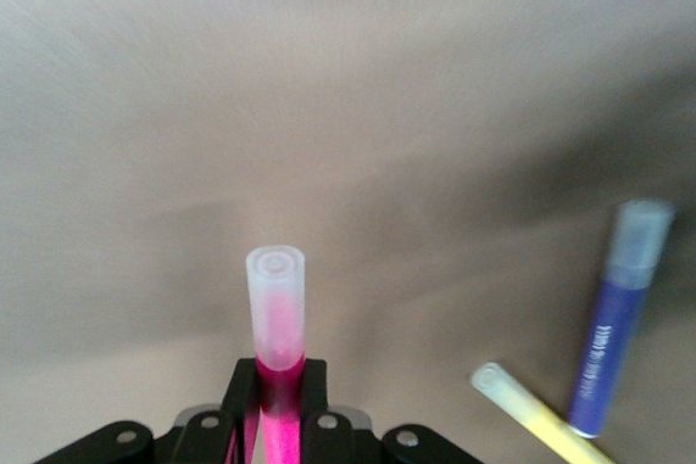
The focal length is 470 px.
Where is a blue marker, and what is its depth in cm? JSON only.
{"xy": [642, 218], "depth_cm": 18.6}
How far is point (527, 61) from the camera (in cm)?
16.3
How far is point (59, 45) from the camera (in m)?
0.157
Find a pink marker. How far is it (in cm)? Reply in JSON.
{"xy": [274, 267], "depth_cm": 12.9}
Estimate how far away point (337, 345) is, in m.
0.223
